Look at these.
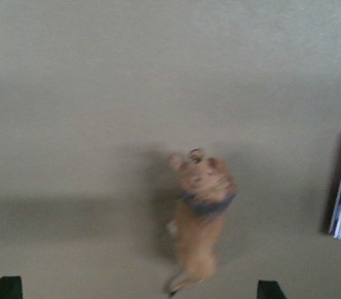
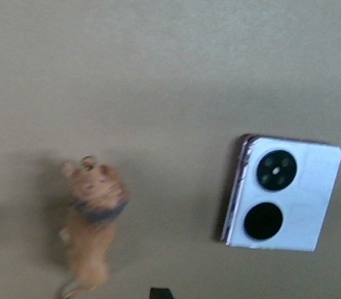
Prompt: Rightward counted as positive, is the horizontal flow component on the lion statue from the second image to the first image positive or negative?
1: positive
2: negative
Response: 1

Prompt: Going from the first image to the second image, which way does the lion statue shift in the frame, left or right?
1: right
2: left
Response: 2

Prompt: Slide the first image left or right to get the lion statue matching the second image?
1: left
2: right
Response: 1

